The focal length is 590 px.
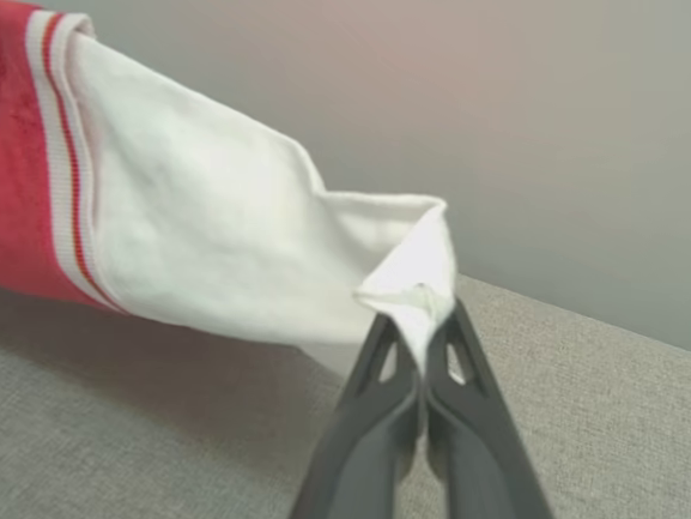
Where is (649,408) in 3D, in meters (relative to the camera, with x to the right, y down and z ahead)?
(0.145, 0.071, 0.268)

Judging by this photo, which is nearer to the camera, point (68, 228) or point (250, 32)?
point (68, 228)

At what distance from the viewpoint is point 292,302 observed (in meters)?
0.124

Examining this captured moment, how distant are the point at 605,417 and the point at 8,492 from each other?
23.9 cm

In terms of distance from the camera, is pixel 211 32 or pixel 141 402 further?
pixel 211 32

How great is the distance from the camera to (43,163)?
0.153m

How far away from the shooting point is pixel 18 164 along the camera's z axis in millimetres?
158

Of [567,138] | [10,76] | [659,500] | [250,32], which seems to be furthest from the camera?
[250,32]

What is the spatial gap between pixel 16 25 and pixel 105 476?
6.02 inches

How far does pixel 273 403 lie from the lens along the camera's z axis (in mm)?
248

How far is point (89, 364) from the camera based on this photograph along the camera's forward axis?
0.834 ft

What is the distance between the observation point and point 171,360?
0.853ft

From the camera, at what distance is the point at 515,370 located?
0.278 m

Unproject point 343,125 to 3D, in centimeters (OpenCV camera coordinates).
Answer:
(-0.1, -12.0, 52.7)

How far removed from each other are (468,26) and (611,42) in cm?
10.0

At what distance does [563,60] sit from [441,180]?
0.148m

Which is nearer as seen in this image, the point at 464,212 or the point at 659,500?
the point at 659,500

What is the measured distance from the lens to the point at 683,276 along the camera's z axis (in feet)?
1.491

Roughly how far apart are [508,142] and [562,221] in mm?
82

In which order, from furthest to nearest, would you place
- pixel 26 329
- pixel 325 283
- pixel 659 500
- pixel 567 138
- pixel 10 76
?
1. pixel 567 138
2. pixel 26 329
3. pixel 659 500
4. pixel 10 76
5. pixel 325 283

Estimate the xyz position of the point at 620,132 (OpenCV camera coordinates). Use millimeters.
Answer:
(201, -92, 411)

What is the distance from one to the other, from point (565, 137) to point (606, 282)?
140 mm

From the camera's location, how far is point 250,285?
0.128 meters
